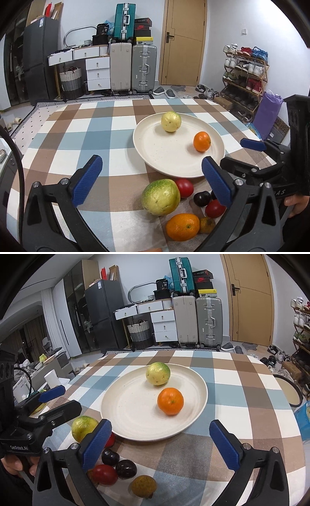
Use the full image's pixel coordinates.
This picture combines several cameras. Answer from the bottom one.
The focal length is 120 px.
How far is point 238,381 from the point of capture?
0.253 m

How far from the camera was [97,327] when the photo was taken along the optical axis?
6.509ft

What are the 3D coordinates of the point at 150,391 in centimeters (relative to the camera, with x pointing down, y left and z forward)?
(0.8, 2.3, 27.2)

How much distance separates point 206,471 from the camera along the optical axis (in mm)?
122

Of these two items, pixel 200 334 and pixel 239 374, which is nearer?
pixel 239 374

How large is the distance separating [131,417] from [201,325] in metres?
1.768

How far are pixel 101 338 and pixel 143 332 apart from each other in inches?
37.95

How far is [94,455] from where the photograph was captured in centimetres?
6.8

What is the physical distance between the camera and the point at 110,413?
218mm

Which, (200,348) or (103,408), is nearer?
(103,408)

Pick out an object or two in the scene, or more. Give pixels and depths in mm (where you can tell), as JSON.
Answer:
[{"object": "orange", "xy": [170, 401], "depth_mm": 198}, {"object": "green guava", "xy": [83, 427], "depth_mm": 155}, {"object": "round stool", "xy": [288, 389]}, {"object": "cream plate", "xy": [131, 408], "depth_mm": 234}, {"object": "small brownish fruit", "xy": [144, 486], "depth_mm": 98}, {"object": "yellow-green guava", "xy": [157, 374], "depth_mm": 259}]

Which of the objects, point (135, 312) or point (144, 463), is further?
point (135, 312)

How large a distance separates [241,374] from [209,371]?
0.095 m

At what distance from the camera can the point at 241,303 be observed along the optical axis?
138.5 cm

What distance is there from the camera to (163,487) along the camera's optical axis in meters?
0.114

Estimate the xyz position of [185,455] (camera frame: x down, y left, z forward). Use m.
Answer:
(0.098, -0.036, 0.148)

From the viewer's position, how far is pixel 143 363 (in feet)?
1.372

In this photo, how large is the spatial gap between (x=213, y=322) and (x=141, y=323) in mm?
1201
